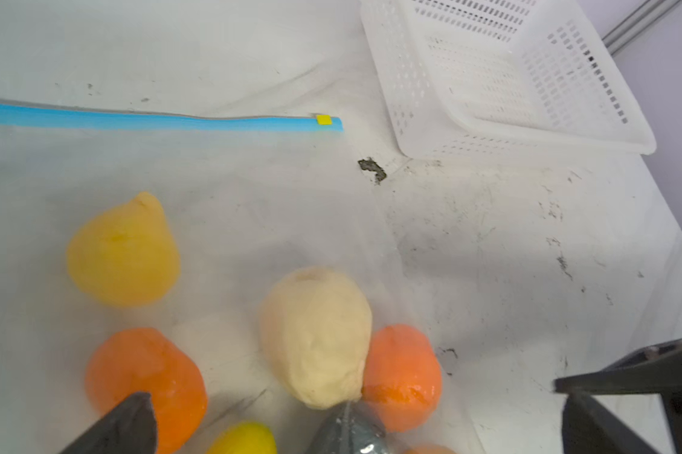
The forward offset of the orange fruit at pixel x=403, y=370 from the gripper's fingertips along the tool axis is 12 cm.
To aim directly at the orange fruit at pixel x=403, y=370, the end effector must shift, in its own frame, down.
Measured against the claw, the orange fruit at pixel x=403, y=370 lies right.
